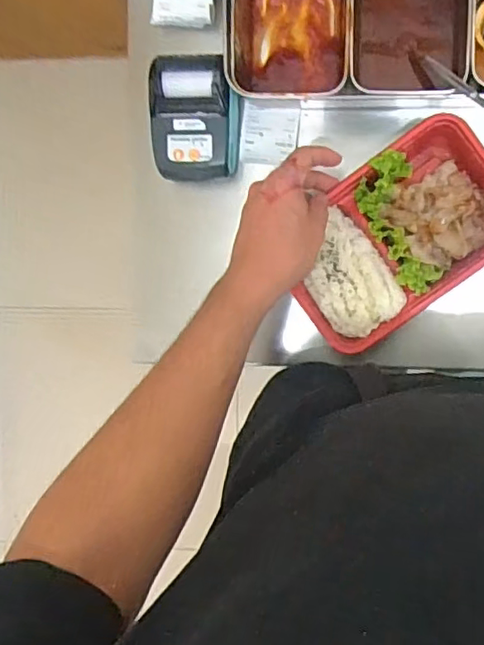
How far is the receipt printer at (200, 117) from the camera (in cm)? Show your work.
Opposite edges: (194, 54), (194, 181)
Real size ≈ 12.0 cm
Size in the image = 181 − 54 = 127 px
Focal length ≈ 580 px
Distance = focal length × real size ÷ size in the image = 580 × 12.0 ÷ 127 = 54.8 cm
